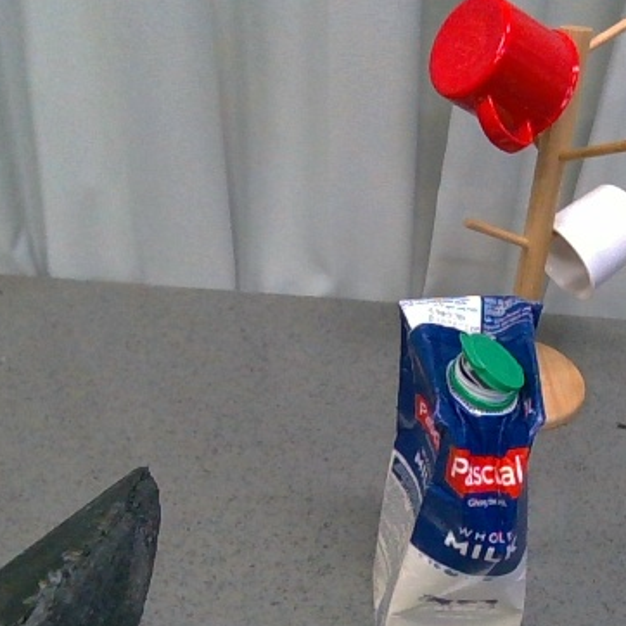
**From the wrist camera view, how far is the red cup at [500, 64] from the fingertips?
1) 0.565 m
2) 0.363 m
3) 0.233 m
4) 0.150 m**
2

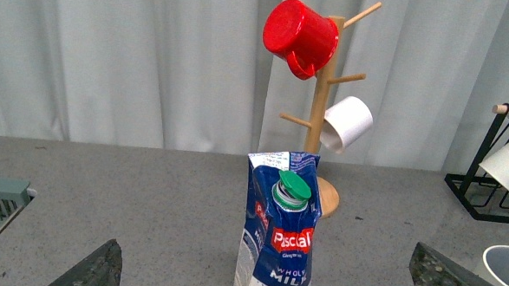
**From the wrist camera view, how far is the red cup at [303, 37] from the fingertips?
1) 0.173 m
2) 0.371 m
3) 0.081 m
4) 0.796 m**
2

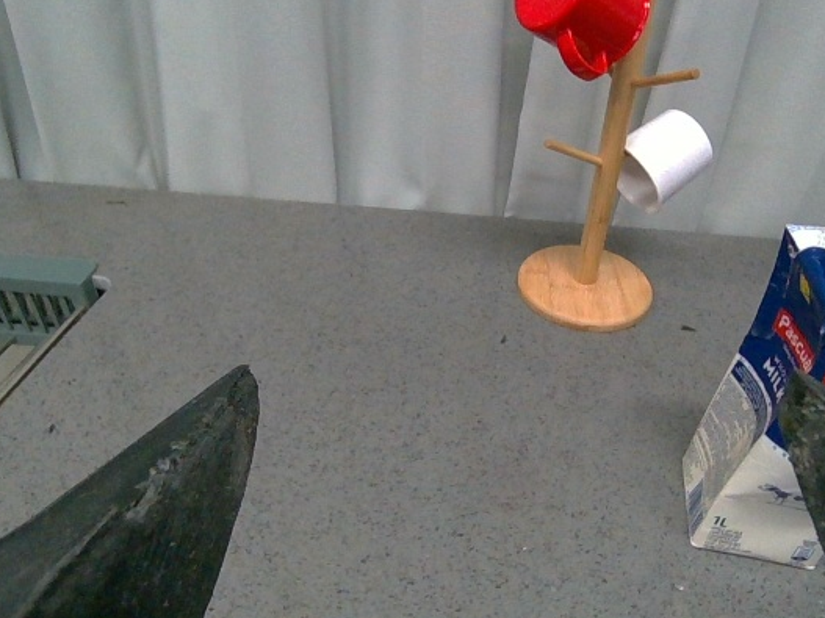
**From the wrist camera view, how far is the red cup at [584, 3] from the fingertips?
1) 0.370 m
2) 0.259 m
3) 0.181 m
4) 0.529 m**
1

